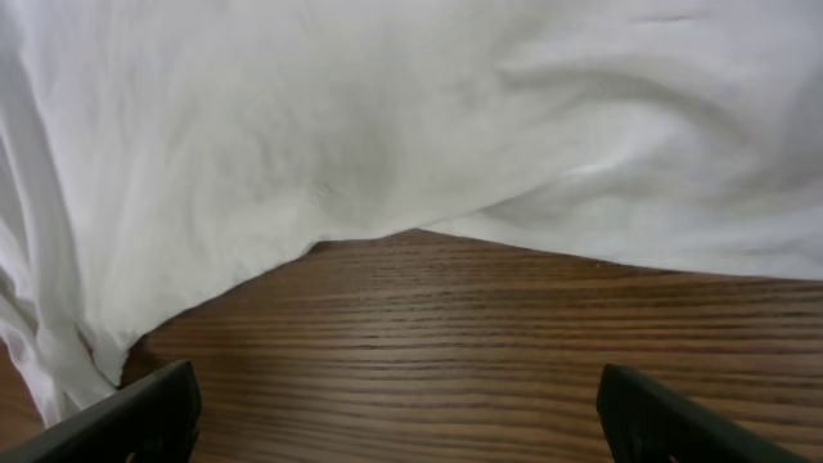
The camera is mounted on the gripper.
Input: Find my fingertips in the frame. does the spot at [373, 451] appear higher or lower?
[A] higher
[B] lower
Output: B
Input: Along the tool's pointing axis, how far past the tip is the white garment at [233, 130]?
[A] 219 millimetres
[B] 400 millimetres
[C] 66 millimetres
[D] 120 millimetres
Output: D
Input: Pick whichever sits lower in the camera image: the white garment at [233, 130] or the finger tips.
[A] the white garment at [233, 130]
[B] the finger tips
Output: B
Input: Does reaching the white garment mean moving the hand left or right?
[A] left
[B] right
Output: A
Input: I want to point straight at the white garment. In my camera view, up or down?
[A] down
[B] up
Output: B
